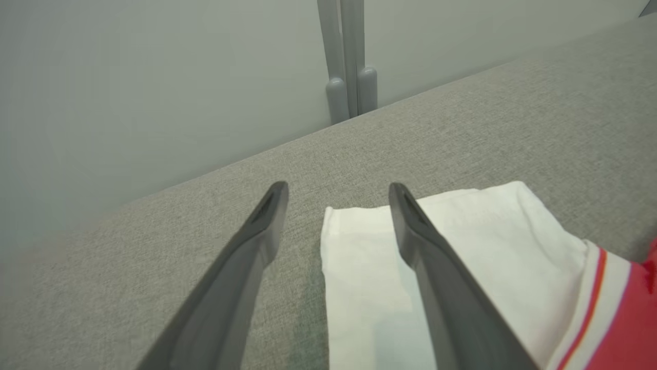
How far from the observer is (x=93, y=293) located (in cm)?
15.5

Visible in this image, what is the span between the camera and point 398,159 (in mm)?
189

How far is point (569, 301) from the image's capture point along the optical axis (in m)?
0.115

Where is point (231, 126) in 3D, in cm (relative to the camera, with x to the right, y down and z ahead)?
(-19.1, -9.6, 48.3)

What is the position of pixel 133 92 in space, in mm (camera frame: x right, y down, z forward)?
(-307, -130, 379)

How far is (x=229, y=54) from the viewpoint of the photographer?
1.269 feet

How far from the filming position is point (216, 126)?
47.2 cm

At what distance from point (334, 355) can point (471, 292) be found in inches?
3.35

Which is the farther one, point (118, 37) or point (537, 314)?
point (118, 37)

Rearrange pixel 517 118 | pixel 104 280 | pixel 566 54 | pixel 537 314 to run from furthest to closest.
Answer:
pixel 566 54, pixel 517 118, pixel 104 280, pixel 537 314

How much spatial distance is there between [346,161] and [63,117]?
1.545 ft

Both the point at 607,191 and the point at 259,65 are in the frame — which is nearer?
the point at 607,191

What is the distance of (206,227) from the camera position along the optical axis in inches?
6.84

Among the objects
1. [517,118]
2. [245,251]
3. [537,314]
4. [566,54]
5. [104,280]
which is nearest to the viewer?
[245,251]

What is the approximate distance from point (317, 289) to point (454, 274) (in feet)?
0.290

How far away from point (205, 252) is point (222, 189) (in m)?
0.055

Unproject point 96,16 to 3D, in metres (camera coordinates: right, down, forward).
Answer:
(-0.296, -0.202, 0.298)

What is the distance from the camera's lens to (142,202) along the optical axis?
20.7 centimetres

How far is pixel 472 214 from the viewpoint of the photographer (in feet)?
0.489

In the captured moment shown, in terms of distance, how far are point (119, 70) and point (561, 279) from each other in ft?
1.722

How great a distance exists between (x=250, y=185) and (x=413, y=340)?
0.484ft

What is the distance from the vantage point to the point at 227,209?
182mm
